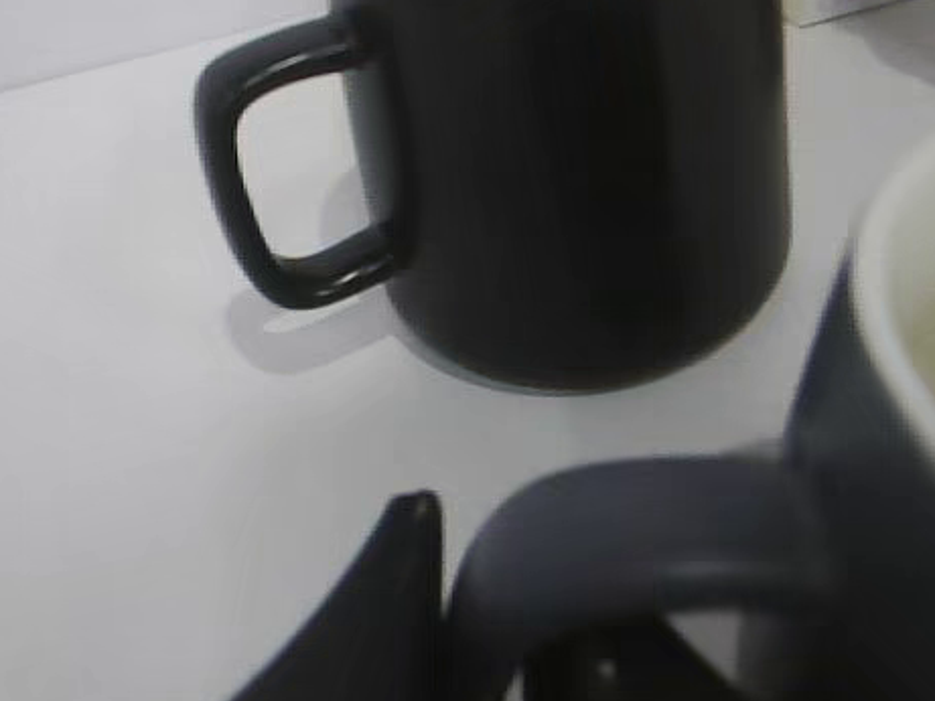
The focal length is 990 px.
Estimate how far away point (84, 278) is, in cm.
25.9
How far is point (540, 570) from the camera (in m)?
0.091
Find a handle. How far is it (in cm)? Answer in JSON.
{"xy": [311, 49], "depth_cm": 17.2}
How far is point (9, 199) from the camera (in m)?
0.300
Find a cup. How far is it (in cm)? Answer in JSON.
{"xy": [550, 31], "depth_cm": 15.4}
